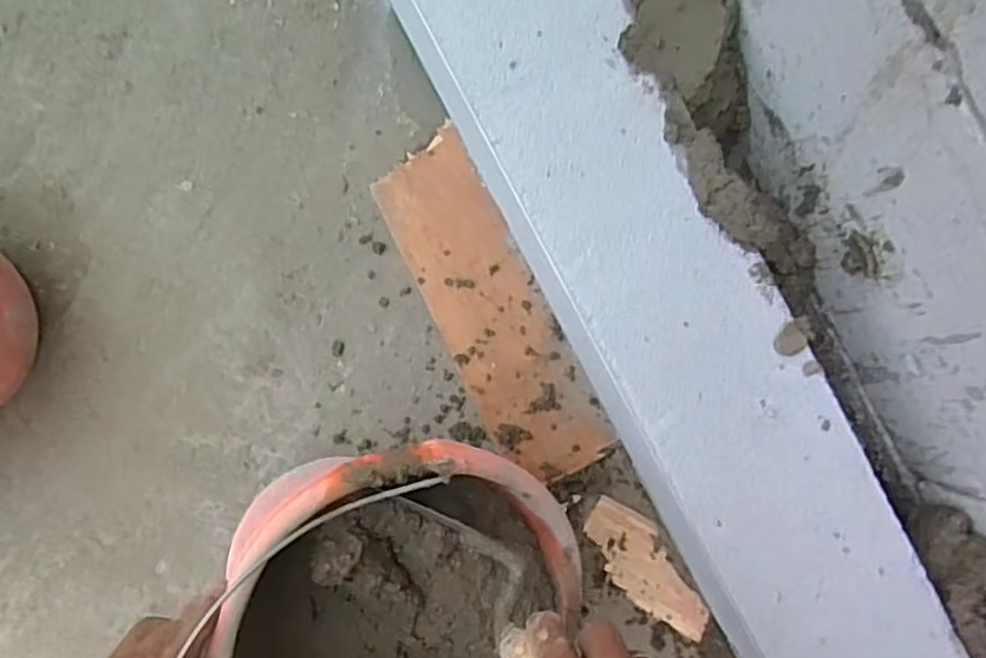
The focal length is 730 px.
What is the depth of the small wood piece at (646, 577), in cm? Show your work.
Edge pixels: (604, 496), (694, 642)
True size ≈ 14.3 cm
Size in pixels = √((694 − 604)² + (642 − 496)²) = 172 px
Depth = focal length × true size / size in pixels = 730 × 14.3 / 172 = 60.7 cm
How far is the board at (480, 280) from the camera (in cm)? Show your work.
Edge pixels: (409, 154), (573, 475)
True size ≈ 29.4 cm
Size in pixels = √((573 − 409)² + (475 − 154)²) = 360 px
Depth = focal length × true size / size in pixels = 730 × 29.4 / 360 = 59.6 cm
